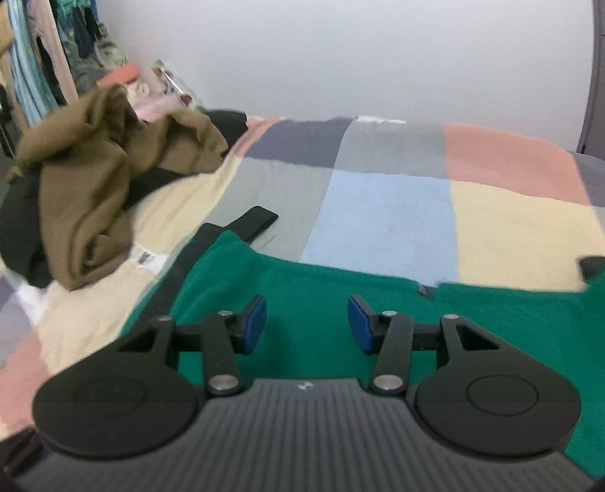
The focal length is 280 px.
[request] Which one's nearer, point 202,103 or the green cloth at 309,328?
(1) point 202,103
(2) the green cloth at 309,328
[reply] (2)
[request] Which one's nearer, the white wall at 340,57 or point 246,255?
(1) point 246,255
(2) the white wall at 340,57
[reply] (1)
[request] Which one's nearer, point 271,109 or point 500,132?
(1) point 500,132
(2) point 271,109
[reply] (1)
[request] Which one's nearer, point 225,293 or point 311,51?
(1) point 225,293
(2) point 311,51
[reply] (1)
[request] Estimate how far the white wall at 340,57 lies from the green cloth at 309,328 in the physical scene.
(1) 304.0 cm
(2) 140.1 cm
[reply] (2)
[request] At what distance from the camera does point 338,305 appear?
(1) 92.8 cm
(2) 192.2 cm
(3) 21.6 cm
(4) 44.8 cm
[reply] (3)
